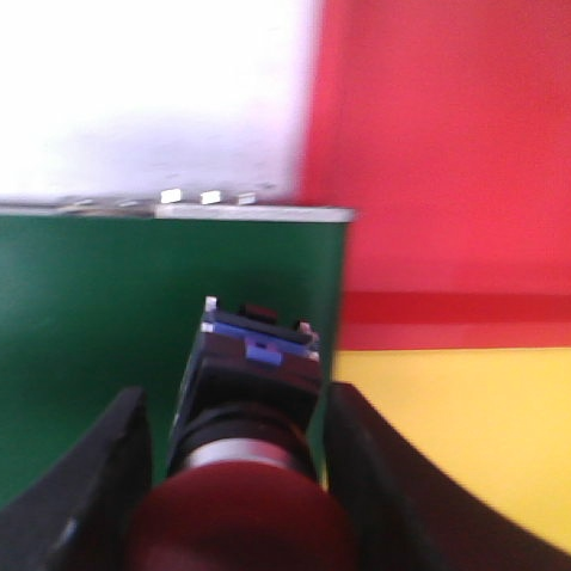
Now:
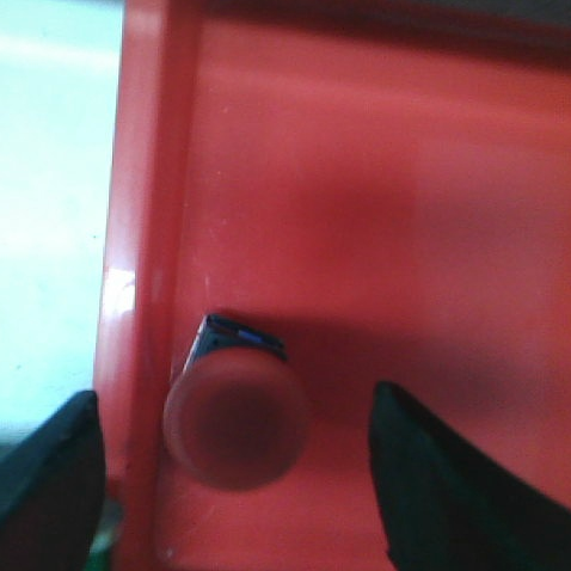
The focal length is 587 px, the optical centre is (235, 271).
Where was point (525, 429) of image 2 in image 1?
[546, 175]
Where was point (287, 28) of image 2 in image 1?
out of view
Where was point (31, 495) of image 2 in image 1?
on the gripper
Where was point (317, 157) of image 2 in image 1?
out of view
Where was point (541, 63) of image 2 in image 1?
out of view
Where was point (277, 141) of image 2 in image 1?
out of view
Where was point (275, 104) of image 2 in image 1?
out of view
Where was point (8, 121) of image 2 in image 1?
out of view
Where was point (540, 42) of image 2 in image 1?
out of view
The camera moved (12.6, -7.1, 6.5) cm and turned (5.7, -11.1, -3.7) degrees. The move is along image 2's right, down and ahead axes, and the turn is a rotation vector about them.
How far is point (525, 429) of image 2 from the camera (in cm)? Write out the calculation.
Same point in image 1: (546, 175)
Lens distortion: small
Without the rotation = (546, 175) rotated by (-5.7, 11.1, 3.7) degrees = (711, 252)
Shift in x = 711 − 525 = 186 px
Pixels from centre = 711 − 235 = 476 px
Depth = (focal length × move right − pixels from centre × move ahead) ÷ shift = (587 × 12.6 − 476 × 6.5) ÷ 186 = (7396.2 − 3094) ÷ 186 = 4302.2 ÷ 186 = 23.1 cm
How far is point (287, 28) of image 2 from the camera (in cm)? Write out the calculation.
Same point in image 1: out of view, so can't triangulate
Depth ≈ 21.1 cm
